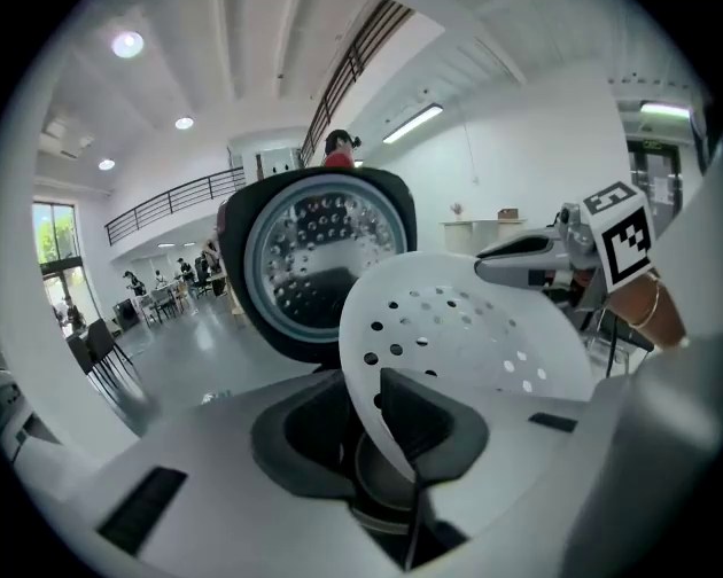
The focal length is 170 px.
Of the two, the surface at (223, 171) and the surface at (324, 245), the farther is the surface at (223, 171).
The camera depth at the surface at (433, 156) is 2.3 m.
The camera is separated from the surface at (305, 227) by 0.2 m.
Along the optical axis, the surface at (239, 180) lies beyond the surface at (396, 151) by 1.0 m.
The range from the camera to the surface at (434, 203) is 2.7 m.
